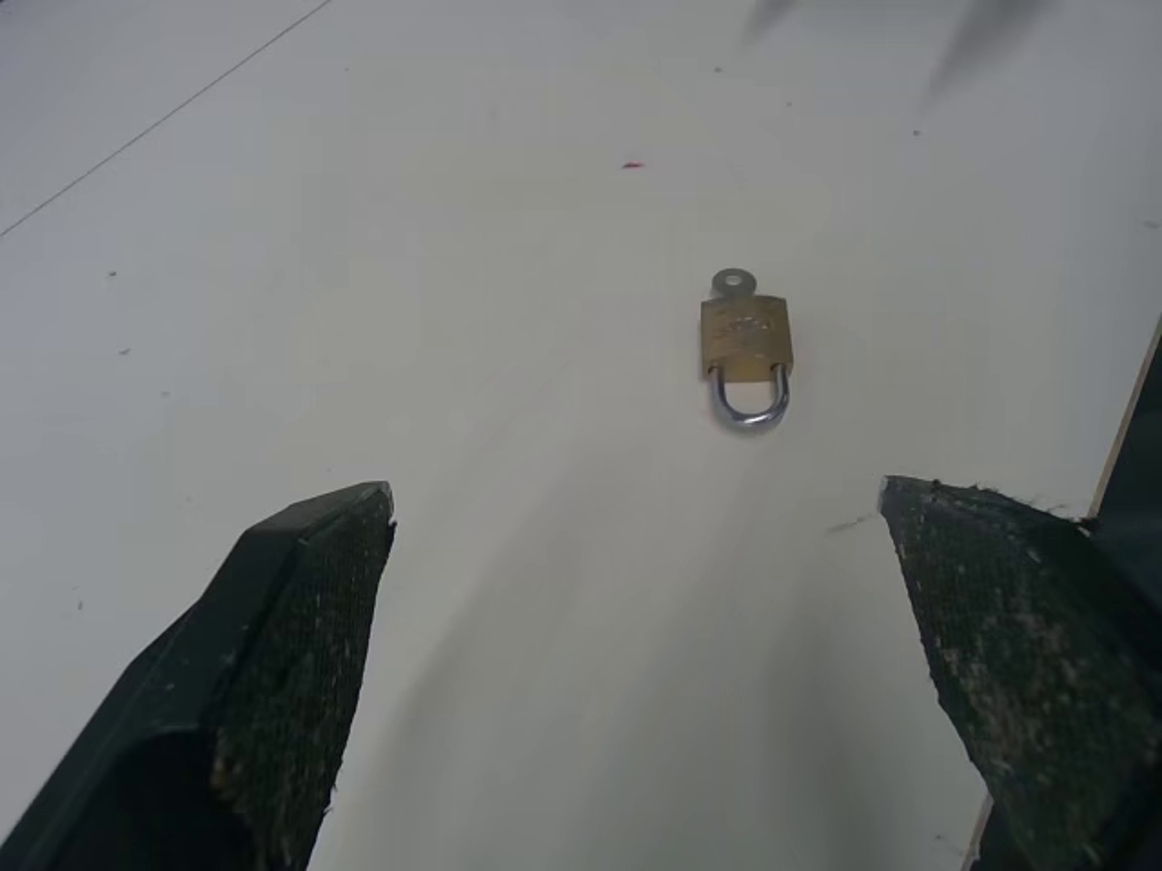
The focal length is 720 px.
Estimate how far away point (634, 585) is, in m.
0.16
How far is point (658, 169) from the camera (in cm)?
23.5
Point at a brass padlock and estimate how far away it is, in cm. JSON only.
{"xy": [745, 325], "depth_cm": 18.9}
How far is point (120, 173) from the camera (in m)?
0.29
